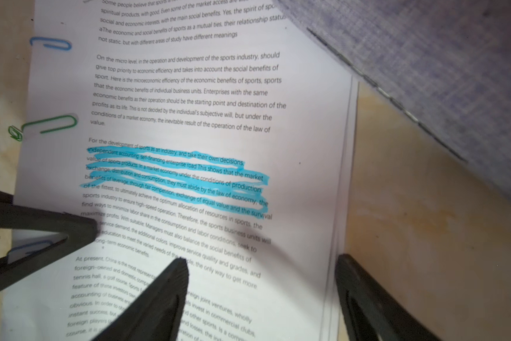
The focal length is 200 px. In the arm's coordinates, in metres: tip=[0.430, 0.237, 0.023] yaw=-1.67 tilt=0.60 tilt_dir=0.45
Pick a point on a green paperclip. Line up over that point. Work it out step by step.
Green paperclip: pixel (51, 123)
Where the gripper would land: (270, 260)
Gap right in the picture ~ -0.194 m
Gap up in the picture ~ 0.082 m
Picture right, in the arm's axes = (cos(yaw), sin(yaw)) = (cos(-1.67), sin(-1.67)) = (-0.099, -0.995)
Picture up, in the arm's axes = (-sin(yaw), cos(yaw)) = (0.995, -0.099)
Move = gap right * picture right + gap up * picture up = -0.194 * (-0.099, -0.995) + 0.082 * (0.995, -0.099) = (0.101, 0.185) m
Goal = tip + move = (0.430, 0.237) + (0.101, 0.185) = (0.531, 0.422) m
Length of the move = sqrt(0.101**2 + 0.185**2) = 0.211 m
Already lined up (within 0.02 m)? 0.211 >= 0.02, so no
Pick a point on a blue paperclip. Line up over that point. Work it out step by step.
Blue paperclip: pixel (51, 46)
Where the gripper would land: (270, 260)
Gap right in the picture ~ -0.194 m
Gap up in the picture ~ 0.144 m
Picture right, in the arm's axes = (cos(yaw), sin(yaw)) = (cos(-1.67), sin(-1.67)) = (-0.099, -0.995)
Picture up, in the arm's axes = (-sin(yaw), cos(yaw)) = (0.995, -0.099)
Move = gap right * picture right + gap up * picture up = -0.194 * (-0.099, -0.995) + 0.144 * (0.995, -0.099) = (0.162, 0.179) m
Goal = tip + move = (0.430, 0.237) + (0.162, 0.179) = (0.592, 0.416) m
Length of the move = sqrt(0.162**2 + 0.179**2) = 0.241 m
Already lined up (within 0.02 m)? 0.241 >= 0.02, so no
